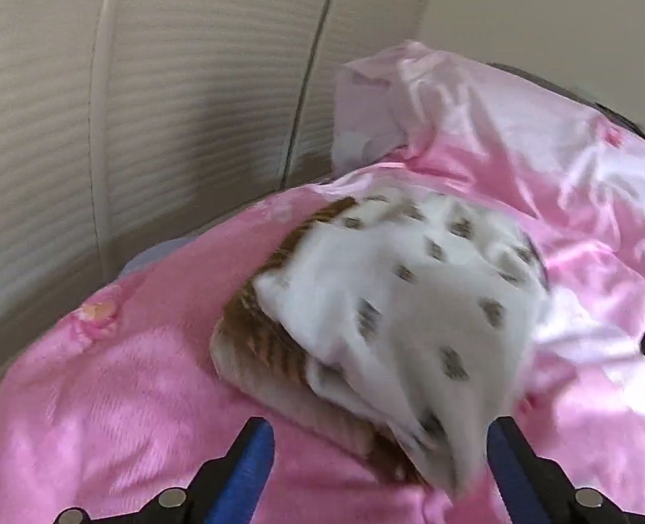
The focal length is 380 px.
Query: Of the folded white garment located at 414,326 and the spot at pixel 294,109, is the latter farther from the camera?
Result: yes
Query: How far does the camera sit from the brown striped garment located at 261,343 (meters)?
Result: approximately 0.197 meters
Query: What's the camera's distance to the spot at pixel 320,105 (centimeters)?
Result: approximately 161.0 centimeters
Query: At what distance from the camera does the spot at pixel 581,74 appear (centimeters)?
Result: approximately 154.2 centimeters
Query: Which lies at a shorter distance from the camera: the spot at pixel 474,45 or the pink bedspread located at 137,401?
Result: the pink bedspread located at 137,401
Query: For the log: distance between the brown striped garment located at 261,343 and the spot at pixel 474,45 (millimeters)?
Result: approximately 2232 millimeters
